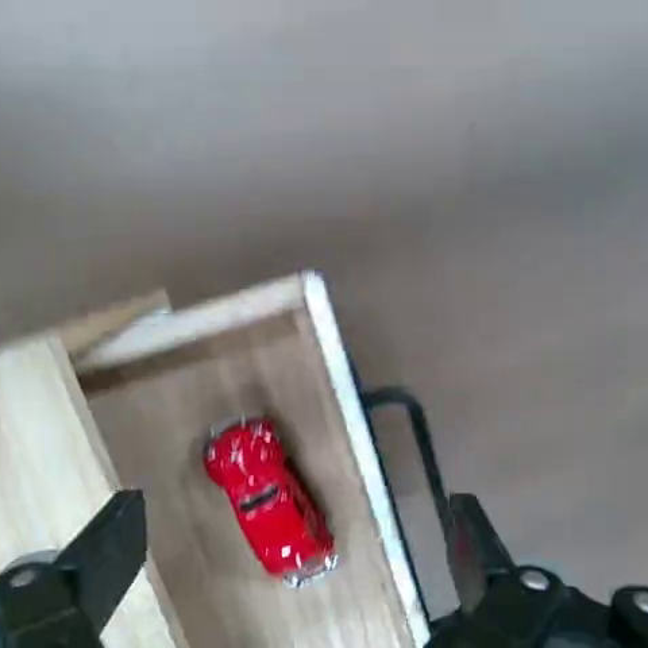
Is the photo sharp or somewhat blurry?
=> The photo is somewhat blurry, with soft edges and little fine detail.
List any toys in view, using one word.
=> Car
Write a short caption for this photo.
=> Red toy car in an open drawer
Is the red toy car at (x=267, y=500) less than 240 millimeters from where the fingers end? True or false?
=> true
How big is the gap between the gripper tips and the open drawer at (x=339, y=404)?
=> about 140 millimeters
